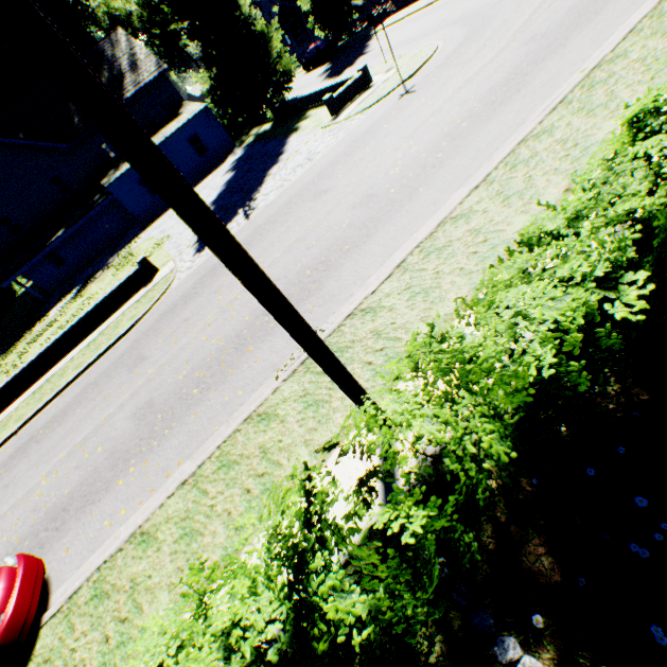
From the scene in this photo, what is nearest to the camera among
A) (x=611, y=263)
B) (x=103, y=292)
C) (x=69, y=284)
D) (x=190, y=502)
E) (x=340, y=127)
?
(x=611, y=263)

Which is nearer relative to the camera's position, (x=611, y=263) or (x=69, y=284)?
(x=611, y=263)

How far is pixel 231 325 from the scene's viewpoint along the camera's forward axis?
893cm

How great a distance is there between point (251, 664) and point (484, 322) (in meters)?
3.09

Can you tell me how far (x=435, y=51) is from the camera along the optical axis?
15.7 meters

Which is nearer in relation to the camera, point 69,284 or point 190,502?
point 190,502

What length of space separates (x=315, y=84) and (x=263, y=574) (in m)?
34.6

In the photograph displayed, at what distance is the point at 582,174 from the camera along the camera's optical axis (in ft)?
11.5

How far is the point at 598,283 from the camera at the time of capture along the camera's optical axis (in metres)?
2.64

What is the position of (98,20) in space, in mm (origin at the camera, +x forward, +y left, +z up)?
(32119, 22242, 29506)

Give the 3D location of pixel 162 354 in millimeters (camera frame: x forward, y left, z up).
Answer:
(9925, 4998, -627)

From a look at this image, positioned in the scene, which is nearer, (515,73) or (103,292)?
(515,73)

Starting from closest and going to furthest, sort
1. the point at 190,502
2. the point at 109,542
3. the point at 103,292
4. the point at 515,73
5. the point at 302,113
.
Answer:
the point at 190,502 < the point at 109,542 < the point at 515,73 < the point at 103,292 < the point at 302,113

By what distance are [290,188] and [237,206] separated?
380cm

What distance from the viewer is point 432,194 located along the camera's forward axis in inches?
315

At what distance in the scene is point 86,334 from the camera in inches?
595

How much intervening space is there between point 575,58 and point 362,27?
115 ft

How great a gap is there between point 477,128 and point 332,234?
467cm

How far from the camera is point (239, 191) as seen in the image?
1810cm

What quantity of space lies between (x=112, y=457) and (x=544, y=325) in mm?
8968

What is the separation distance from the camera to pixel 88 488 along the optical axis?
751cm

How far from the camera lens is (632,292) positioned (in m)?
2.46

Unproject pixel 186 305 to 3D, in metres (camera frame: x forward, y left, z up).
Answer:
(11.41, 4.96, 0.92)
